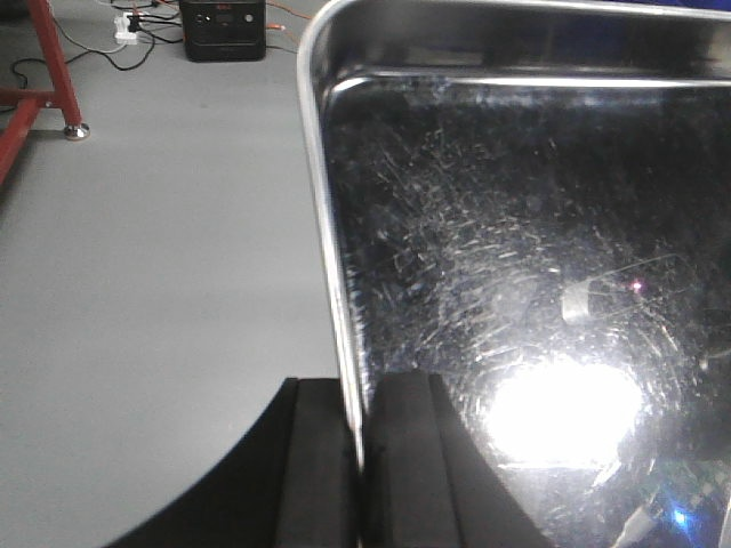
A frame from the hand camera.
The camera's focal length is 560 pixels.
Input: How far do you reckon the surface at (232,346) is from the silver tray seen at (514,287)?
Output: Approximately 1.294 m
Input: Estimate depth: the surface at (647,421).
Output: Approximately 0.176 m
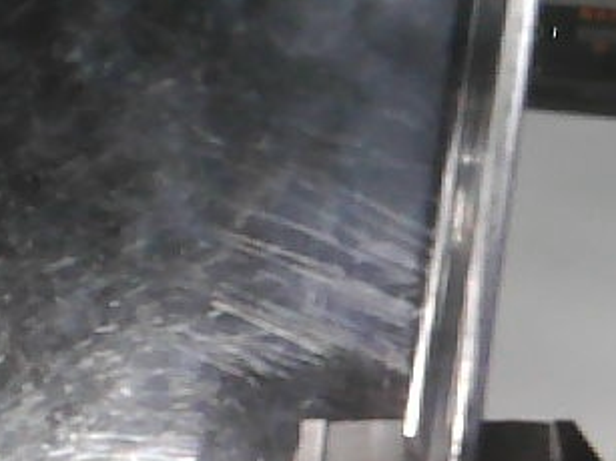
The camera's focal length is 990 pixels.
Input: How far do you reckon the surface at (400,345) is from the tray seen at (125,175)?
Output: Approximately 0.047 m
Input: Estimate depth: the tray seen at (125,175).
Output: Approximately 0.149 m
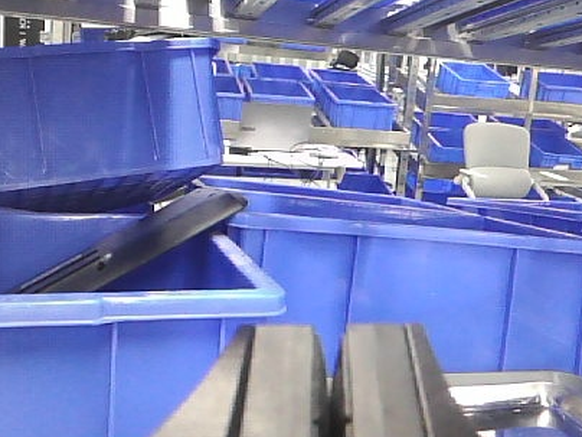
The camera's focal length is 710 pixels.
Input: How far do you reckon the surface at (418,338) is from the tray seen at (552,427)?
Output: Approximately 0.734 m
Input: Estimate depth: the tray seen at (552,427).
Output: Approximately 0.770 m
